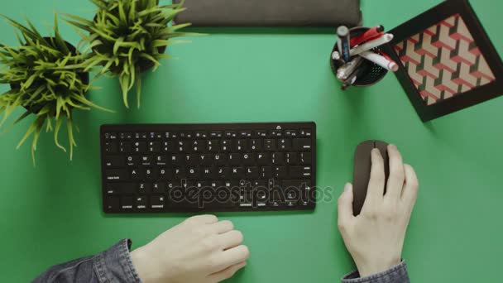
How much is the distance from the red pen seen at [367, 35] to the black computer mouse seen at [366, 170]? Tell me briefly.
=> It's about 18.9 cm.
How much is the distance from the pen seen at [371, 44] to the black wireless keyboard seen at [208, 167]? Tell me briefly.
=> It's about 25.9 cm.
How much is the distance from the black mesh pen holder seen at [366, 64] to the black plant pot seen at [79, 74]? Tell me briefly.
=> It's about 35.6 cm.
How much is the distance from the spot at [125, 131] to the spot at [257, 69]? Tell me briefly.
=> It's about 19.8 cm.
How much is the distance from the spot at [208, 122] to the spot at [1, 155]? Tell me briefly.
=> It's about 28.7 cm.
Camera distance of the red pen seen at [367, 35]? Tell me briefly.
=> The depth is 47.8 cm.
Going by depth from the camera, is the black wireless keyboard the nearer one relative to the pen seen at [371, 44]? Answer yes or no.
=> No.
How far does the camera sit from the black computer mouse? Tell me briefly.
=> I'd estimate 57.3 cm.
